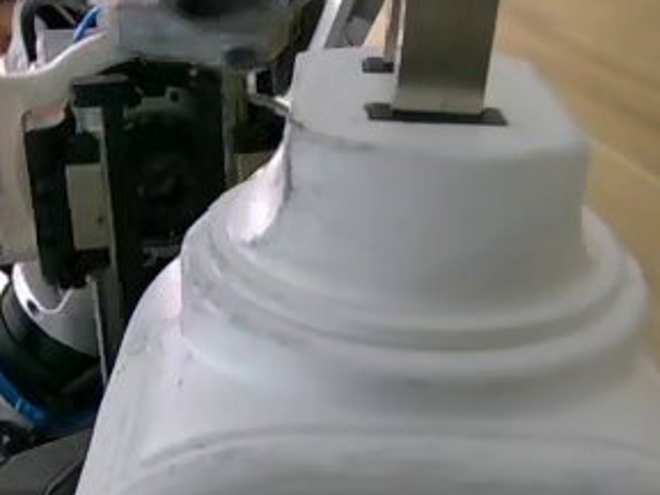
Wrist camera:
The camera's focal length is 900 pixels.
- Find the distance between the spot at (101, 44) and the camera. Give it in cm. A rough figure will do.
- 21 cm
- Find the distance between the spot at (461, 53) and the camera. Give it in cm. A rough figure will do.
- 7 cm
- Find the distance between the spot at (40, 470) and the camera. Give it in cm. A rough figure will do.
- 8 cm
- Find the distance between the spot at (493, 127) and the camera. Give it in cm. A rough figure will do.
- 7 cm
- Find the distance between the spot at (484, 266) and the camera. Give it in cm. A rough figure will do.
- 6 cm
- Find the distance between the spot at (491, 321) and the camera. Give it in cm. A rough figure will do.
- 6 cm
